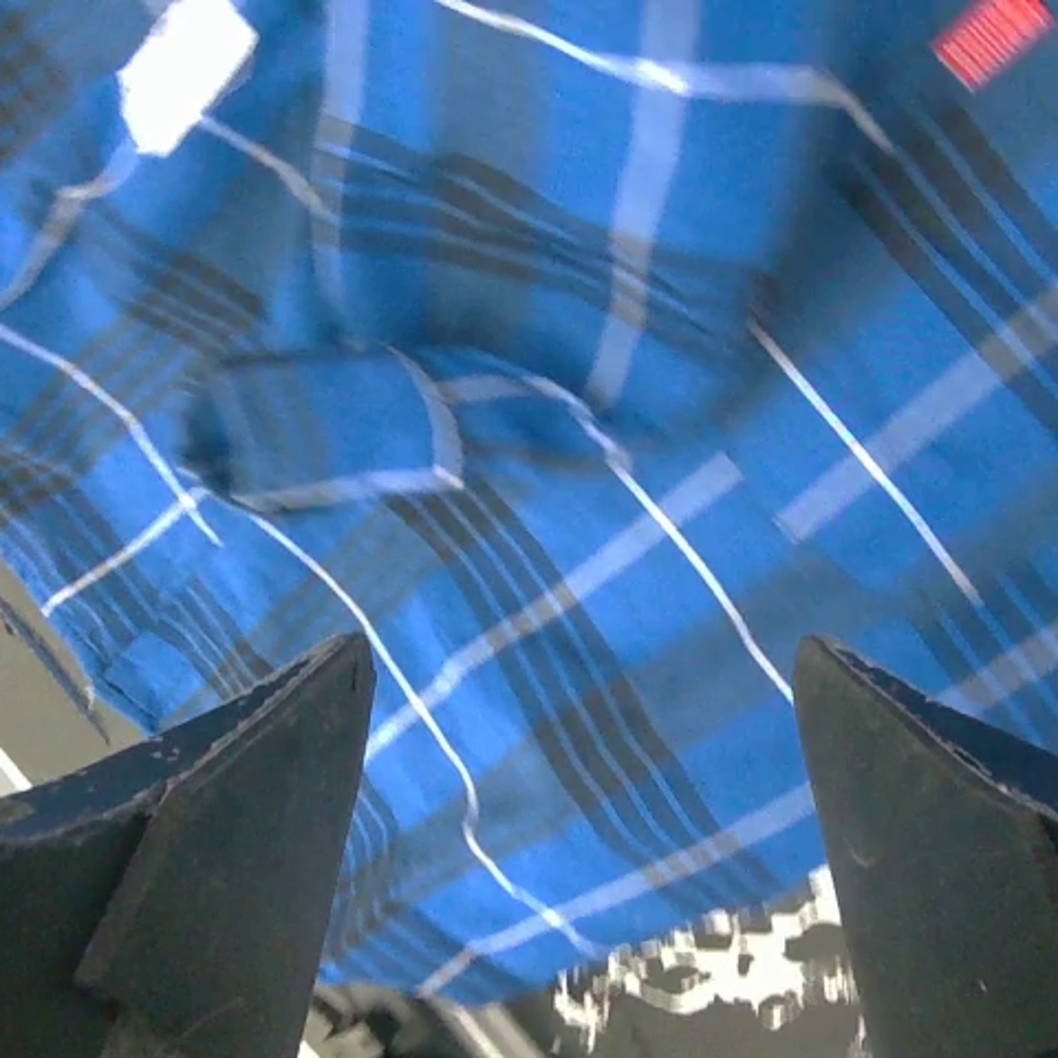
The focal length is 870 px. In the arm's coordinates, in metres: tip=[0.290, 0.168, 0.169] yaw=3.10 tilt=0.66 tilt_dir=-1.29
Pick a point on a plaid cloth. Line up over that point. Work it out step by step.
Plaid cloth: pixel (717, 336)
Where the gripper would land: (690, 488)
Error right in the picture ≈ 0.009 m
Error up in the picture ≈ 0.050 m
Picture right, in the arm's axes = (cos(yaw), sin(yaw)) = (cos(3.10), sin(3.10)) = (-0.999, 0.042)
Picture up, in the arm's axes = (-sin(yaw), cos(yaw)) = (-0.042, -0.999)
Move = error right · picture right + error up · picture up = 0.009 · (-0.999, 0.042) + 0.050 · (-0.042, -0.999) = (-0.011, -0.050) m
Goal = tip + move = (0.290, 0.168) + (-0.011, -0.050) = (0.279, 0.118) m
Distance to move = √((-0.011)² + (-0.050)²) = 0.051 m
Already lined up (within 0.02 m)? 0.051 ≥ 0.02, so no
